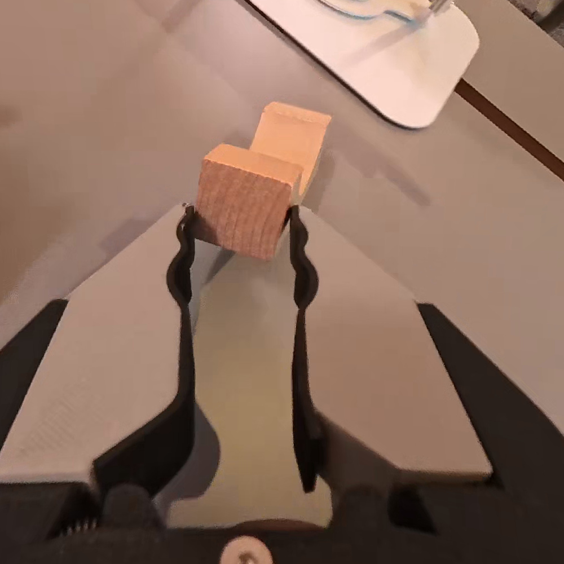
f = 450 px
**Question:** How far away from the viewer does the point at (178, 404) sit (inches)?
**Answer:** About 2.8 inches.

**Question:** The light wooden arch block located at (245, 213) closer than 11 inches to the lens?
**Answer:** Yep.

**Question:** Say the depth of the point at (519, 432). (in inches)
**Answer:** About 2.9 inches.

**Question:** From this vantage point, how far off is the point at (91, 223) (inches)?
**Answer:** About 6.9 inches.

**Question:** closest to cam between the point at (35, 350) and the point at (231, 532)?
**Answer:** The point at (231, 532).

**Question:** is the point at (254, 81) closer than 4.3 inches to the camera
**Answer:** Nope.

